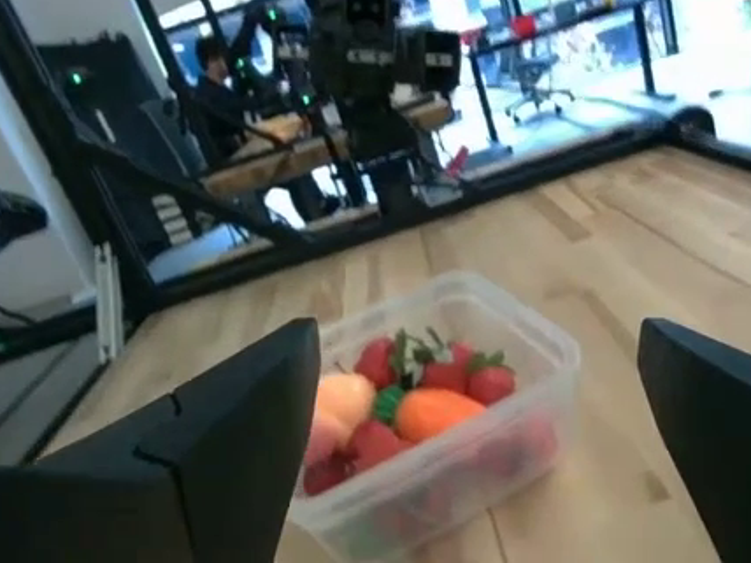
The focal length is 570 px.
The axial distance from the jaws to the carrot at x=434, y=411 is 7.0 in.
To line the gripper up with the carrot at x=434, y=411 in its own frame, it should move 0.6 in left and 5.8 in down.
